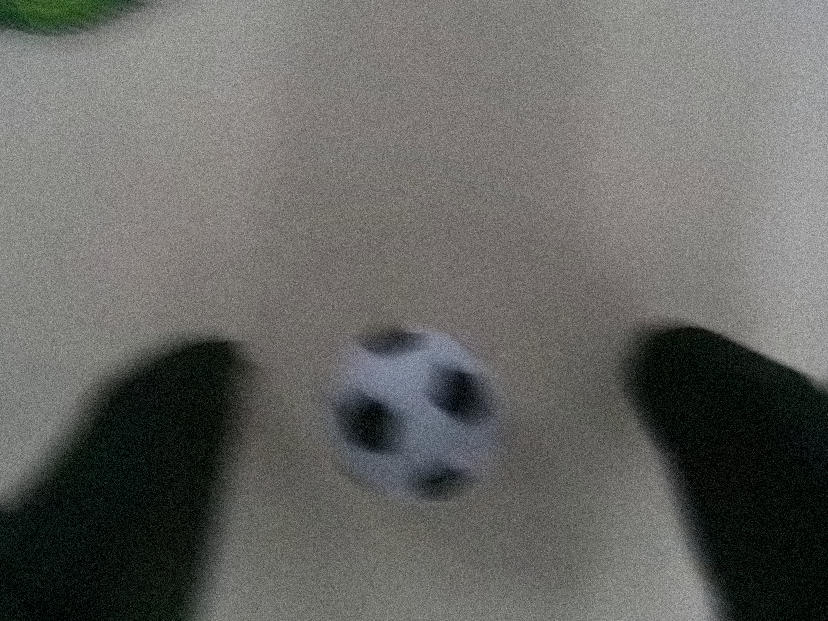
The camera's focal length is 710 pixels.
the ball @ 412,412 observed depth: 3.4 inches
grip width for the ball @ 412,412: 0.8 inches
